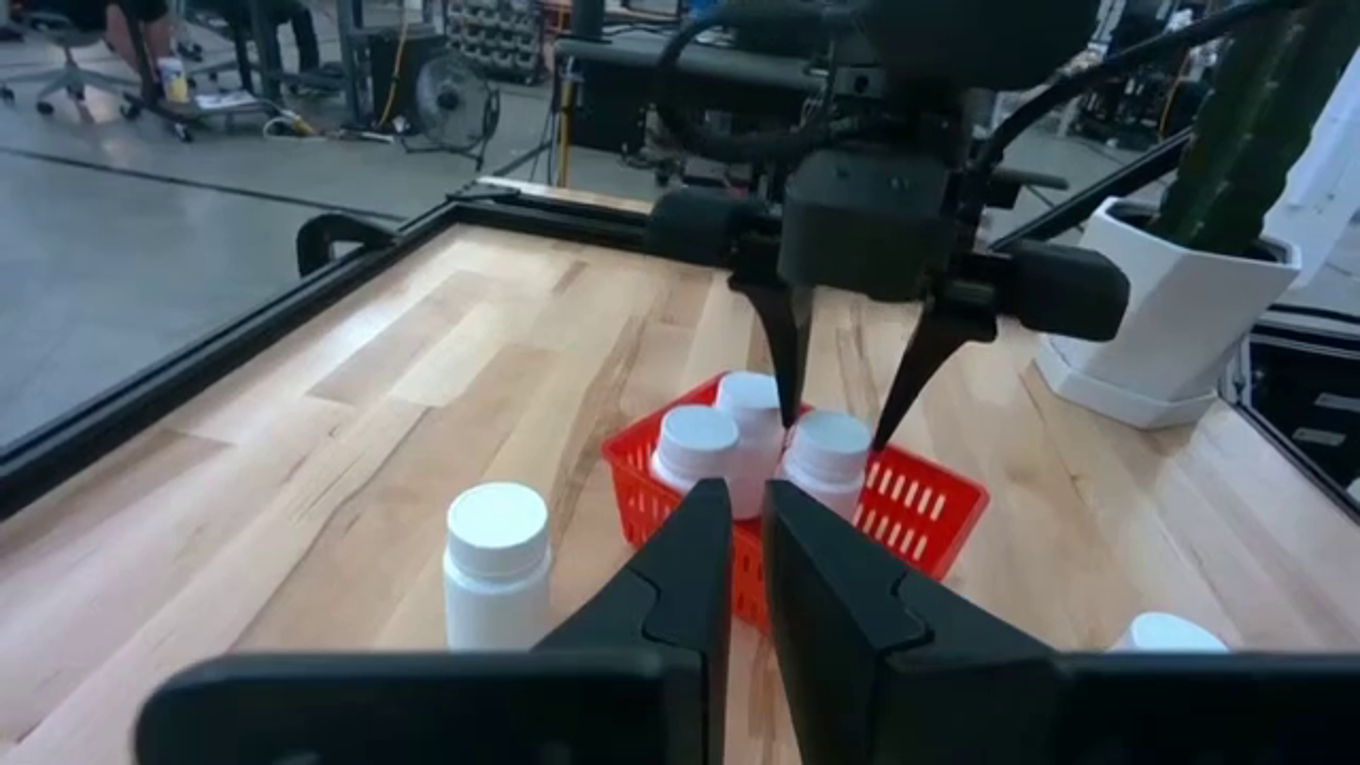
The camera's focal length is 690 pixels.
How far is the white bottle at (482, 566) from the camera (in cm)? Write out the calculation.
True span ≈ 3.7 cm
Edge pixels: (445, 566), (549, 566)
Apparent span = 549 − 445 = 104 px
Depth = focal length × true span ÷ apparent span = 690 × 3.7 ÷ 104 = 24.5 cm
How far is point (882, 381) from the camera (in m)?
0.531
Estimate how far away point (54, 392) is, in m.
1.760
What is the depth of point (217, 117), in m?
3.821
